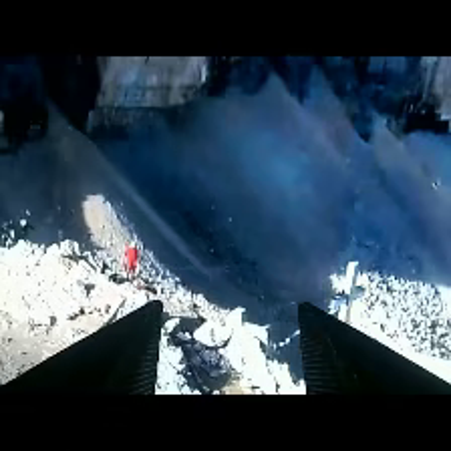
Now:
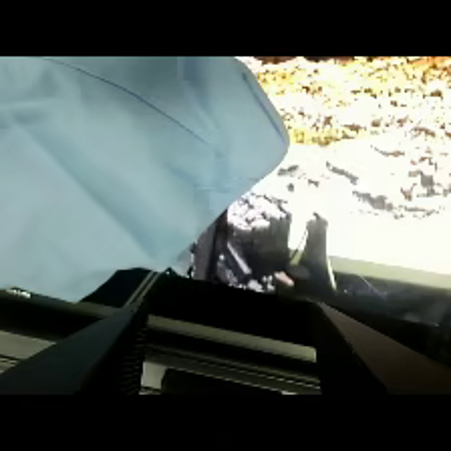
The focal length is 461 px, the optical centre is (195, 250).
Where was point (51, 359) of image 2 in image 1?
on the gripper
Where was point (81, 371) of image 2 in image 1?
on the gripper
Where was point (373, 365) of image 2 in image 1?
on the gripper
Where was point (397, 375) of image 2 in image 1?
on the gripper
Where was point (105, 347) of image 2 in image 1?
on the gripper
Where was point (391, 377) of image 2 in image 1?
on the gripper
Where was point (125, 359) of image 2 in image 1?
on the gripper
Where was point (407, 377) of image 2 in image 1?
on the gripper
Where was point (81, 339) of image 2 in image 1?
on the gripper
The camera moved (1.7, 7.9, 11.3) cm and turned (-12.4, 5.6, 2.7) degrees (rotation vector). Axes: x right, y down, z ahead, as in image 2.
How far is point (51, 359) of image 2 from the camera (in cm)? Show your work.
Match in image 1: it moves with the camera, so can't triangulate
Depth by eye ≈ 11.9 cm
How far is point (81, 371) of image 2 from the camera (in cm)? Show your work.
Match in image 1: it moves with the camera, so can't triangulate
Depth by eye ≈ 12.0 cm
